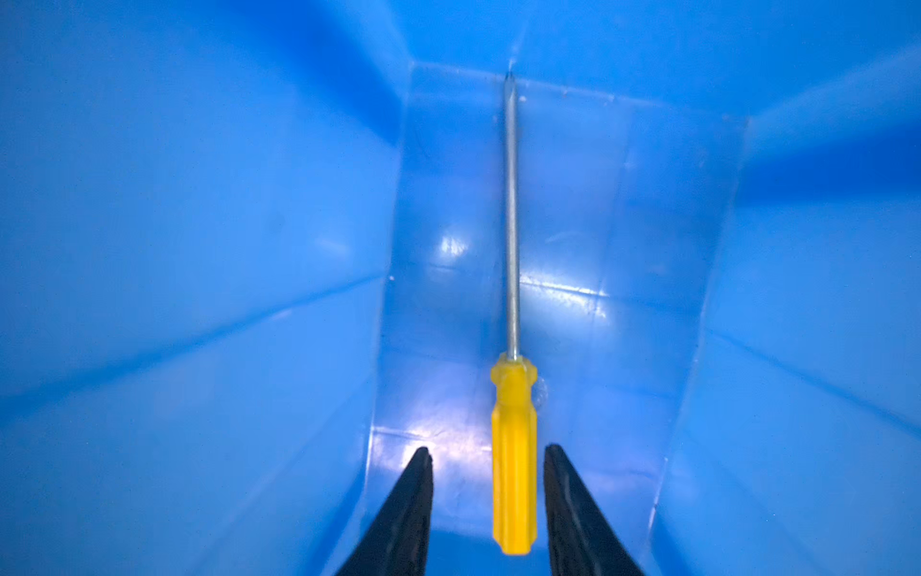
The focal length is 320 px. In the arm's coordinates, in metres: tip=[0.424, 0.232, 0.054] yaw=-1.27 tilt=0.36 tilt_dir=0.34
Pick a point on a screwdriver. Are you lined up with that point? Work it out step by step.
Screwdriver: at (514, 459)
Spot straight below the gripper: (472, 398)
Error right in the image ~ 0.015 m
Error up in the image ~ -0.009 m
Image right, in the arm's axes = (cos(yaw), sin(yaw)) = (cos(-1.27), sin(-1.27)) = (0.296, -0.955)
Image up, in the arm's axes = (-sin(yaw), cos(yaw)) = (0.955, 0.296)
Move = error right * image right + error up * image up = 0.015 * (0.296, -0.955) + (-0.009) * (0.955, 0.296) = (-0.004, -0.017) m
Goal = tip + move = (0.424, 0.232) + (-0.004, -0.017) = (0.420, 0.215) m
Distance to move = sqrt((-0.004)**2 + (-0.017)**2) = 0.017 m
Lined up (within 0.02 m)? 0.017 < 0.02, so yes
